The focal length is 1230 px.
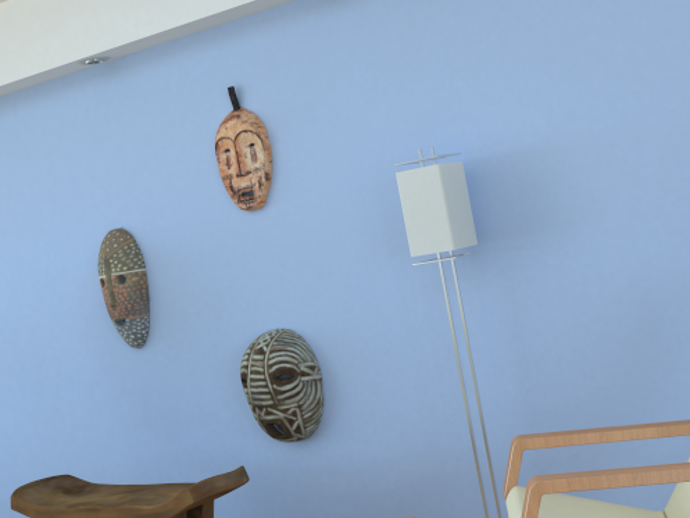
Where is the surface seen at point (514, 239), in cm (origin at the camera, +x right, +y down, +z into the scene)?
(60, -7, 438)

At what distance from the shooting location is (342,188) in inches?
187

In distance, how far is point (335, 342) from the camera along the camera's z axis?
4864 mm

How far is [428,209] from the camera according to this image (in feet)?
14.0

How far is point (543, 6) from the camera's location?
4.21 metres

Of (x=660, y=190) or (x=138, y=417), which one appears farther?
(x=138, y=417)

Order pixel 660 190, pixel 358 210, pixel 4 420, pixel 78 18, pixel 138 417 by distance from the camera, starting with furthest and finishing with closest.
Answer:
pixel 4 420, pixel 138 417, pixel 78 18, pixel 358 210, pixel 660 190

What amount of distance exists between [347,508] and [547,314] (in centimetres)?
121

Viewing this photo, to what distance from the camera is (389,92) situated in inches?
181

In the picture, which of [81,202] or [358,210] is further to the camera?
[81,202]

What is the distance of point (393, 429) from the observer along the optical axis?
15.6 ft

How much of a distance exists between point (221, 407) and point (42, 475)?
122 cm

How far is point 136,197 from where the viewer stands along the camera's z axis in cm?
535

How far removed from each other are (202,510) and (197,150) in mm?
1494

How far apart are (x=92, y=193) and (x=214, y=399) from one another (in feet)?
3.58

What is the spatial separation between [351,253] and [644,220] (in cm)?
117

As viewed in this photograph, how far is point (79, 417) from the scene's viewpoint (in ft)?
18.7

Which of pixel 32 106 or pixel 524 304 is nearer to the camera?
pixel 524 304

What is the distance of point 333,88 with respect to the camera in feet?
15.5

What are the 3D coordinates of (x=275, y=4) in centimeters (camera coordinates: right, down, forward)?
(-27, -99, 479)

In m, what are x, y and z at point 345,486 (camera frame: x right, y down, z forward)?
(0.00, 0.91, 4.92)

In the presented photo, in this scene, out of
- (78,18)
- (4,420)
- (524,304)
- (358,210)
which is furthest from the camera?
(4,420)

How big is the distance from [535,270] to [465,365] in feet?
1.53
